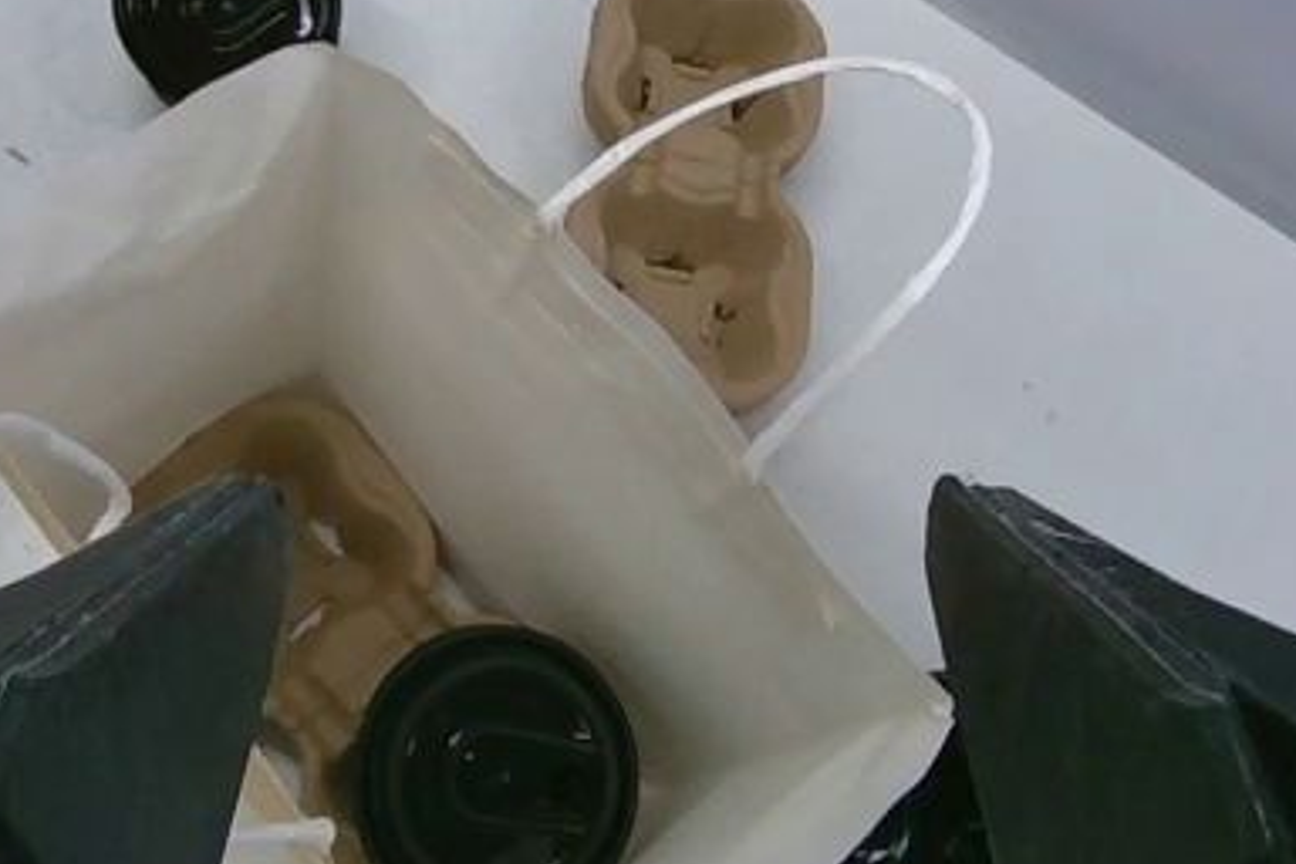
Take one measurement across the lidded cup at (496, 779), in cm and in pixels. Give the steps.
Physical size ≈ 8.7 cm
Edges: (363, 717), (626, 840)
Size in pixels = √((626 − 363)² + (840 − 717)²) = 290 px
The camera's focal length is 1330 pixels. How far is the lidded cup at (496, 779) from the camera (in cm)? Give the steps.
Distance from the camera = focal length × physical size / size in pixels = 1330 × 8.7 / 290 = 39.9 cm
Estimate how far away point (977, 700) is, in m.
0.126
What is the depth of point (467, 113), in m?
0.631
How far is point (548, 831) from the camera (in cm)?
39.2
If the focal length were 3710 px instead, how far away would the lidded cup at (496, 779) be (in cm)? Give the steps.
Distance from the camera = focal length × physical size / size in pixels = 3710 × 8.7 / 290 = 111.3 cm
